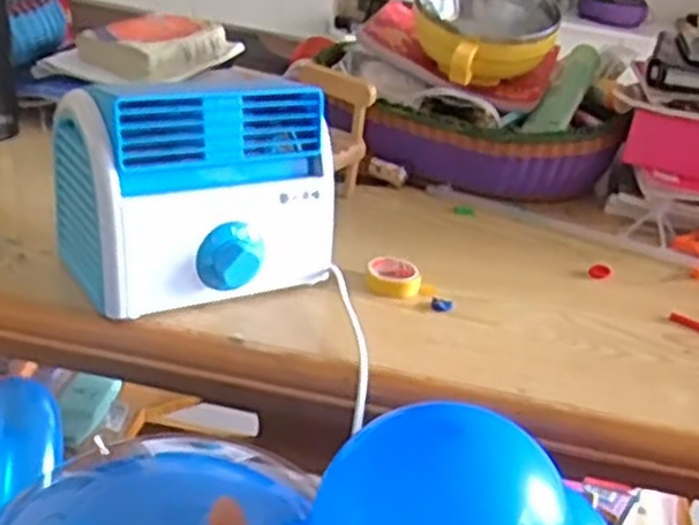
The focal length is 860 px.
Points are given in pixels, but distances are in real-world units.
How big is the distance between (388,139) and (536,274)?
0.229m

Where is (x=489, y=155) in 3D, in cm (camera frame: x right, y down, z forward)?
(14.1, -10.7, 86.7)

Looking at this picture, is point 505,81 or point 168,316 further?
point 505,81

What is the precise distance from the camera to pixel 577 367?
0.632 metres

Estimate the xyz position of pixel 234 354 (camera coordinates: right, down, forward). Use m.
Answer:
(-0.082, 0.066, 0.612)

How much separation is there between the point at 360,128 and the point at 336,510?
0.535 metres

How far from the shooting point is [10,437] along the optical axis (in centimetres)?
53.7

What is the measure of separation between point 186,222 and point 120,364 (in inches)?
4.64

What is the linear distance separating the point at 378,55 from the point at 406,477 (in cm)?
65.8

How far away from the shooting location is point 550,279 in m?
0.769

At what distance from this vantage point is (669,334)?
27.58 inches

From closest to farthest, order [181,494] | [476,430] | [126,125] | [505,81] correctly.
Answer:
1. [476,430]
2. [181,494]
3. [126,125]
4. [505,81]

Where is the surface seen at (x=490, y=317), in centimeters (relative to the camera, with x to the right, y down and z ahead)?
(11.4, 4.5, 68.8)

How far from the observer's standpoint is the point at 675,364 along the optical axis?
657 mm

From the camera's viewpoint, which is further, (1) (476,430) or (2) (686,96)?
(2) (686,96)

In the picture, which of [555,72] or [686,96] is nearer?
[686,96]

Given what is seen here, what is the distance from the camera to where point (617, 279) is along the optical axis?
77.4 cm

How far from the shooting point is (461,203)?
888 millimetres

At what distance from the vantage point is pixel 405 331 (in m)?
0.651

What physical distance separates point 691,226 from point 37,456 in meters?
0.675

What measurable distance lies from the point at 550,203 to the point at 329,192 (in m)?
0.326

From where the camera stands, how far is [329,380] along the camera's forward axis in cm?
59.8

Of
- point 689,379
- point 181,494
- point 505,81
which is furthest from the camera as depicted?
point 505,81
